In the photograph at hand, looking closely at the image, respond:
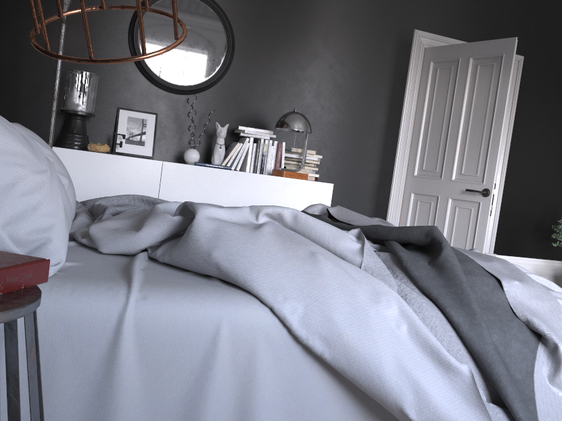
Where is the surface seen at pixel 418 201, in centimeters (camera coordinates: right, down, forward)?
(139, -10, 602)

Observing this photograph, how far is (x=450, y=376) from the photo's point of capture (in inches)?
66.4

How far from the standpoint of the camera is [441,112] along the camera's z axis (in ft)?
19.2

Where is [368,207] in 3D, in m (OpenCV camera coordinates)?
(0.89, -0.03, 6.07)

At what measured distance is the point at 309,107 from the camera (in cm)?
574

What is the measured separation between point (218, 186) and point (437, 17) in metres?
3.03

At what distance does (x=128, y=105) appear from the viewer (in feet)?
17.1

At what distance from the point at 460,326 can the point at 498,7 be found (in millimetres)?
5475

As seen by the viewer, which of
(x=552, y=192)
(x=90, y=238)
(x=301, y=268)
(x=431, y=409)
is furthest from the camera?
(x=552, y=192)

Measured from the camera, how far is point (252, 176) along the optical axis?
16.3 feet

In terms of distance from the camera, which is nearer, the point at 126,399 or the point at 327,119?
the point at 126,399

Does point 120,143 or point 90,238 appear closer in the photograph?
point 90,238

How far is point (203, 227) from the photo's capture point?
6.13ft

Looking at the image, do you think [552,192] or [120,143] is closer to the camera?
[120,143]

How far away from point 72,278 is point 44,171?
13.6 inches

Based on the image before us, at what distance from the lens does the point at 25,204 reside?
1.64 meters

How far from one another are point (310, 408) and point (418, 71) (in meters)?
4.93

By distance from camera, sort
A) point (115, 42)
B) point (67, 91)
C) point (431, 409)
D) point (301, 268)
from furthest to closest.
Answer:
point (115, 42) > point (67, 91) > point (301, 268) > point (431, 409)

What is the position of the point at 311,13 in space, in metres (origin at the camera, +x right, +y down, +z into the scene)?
(0.29, -1.87, 5.65)

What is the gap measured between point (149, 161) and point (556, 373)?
11.6 feet

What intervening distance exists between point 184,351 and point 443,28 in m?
5.40

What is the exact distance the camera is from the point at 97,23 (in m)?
5.06

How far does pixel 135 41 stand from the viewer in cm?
512
